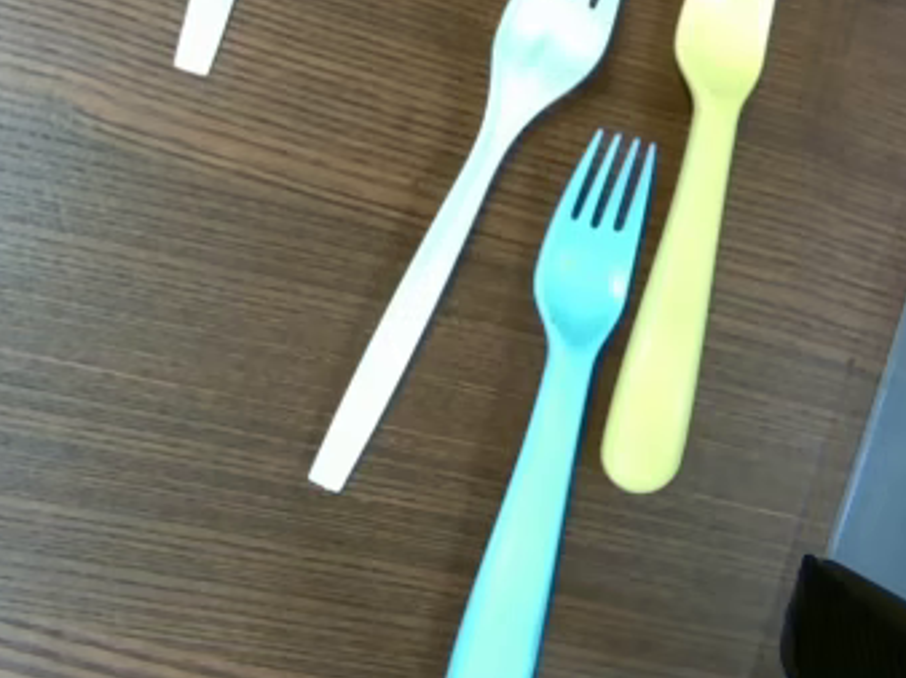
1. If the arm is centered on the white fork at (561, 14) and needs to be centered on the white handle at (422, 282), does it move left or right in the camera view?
left
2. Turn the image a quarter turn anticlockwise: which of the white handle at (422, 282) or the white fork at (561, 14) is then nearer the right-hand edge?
the white handle
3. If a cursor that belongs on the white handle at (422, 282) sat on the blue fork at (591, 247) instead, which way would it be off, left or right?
right
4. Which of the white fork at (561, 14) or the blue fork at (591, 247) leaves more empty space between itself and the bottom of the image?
the white fork
